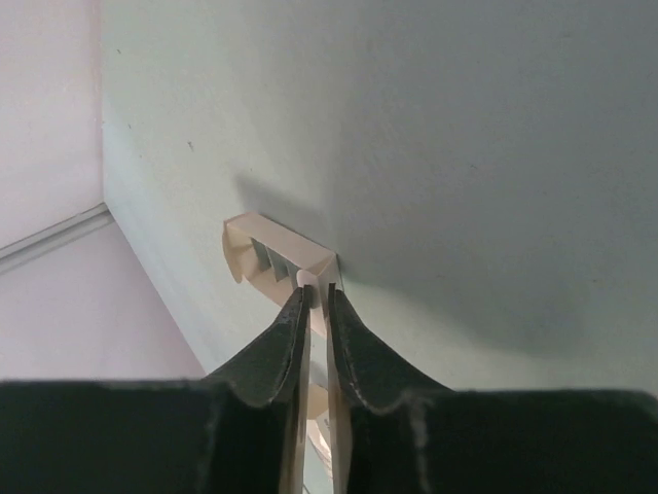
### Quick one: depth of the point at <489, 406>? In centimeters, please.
3.2

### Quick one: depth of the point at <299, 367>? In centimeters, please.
8.5

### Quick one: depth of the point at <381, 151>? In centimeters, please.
10.7

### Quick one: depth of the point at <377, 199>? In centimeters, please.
11.7

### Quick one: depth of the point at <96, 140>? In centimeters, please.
41.4

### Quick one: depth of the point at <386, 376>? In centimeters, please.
7.8

